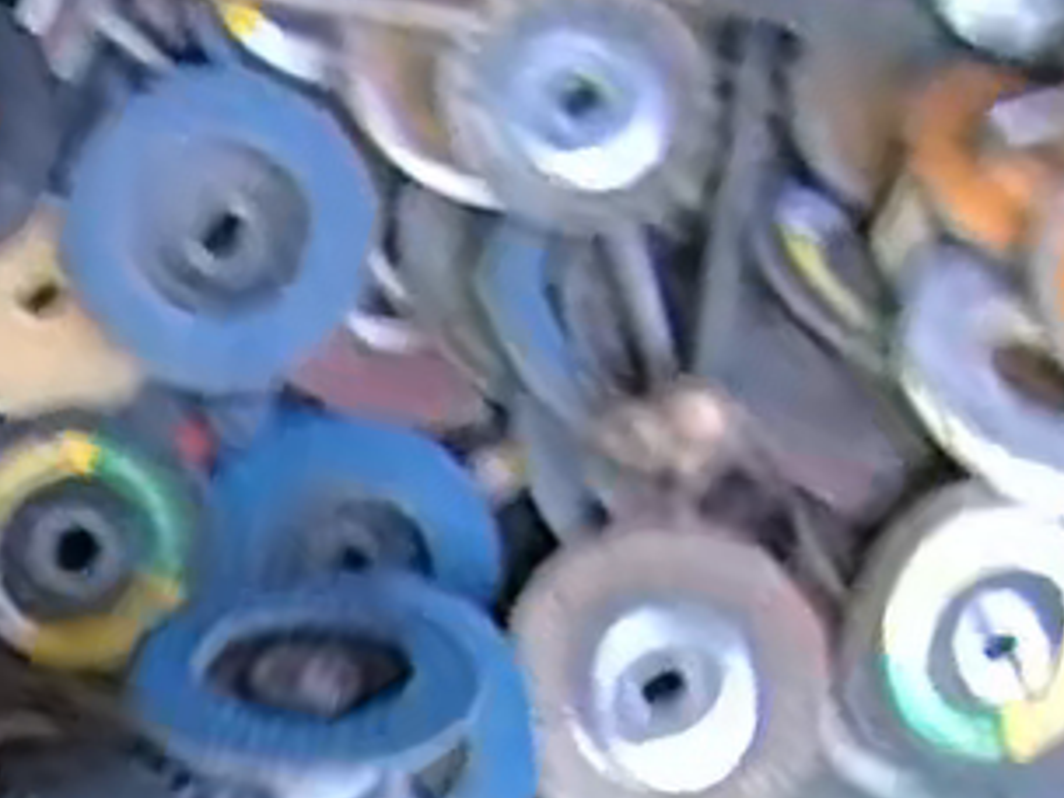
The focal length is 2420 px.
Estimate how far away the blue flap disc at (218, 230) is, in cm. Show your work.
Edges: (216, 64), (216, 398)
Actual size ~ 10.6 cm
Apparent size = 398 - 64 = 334 px
Depth = focal length * actual size / apparent size = 2420 * 10.6 / 334 = 76.8 cm
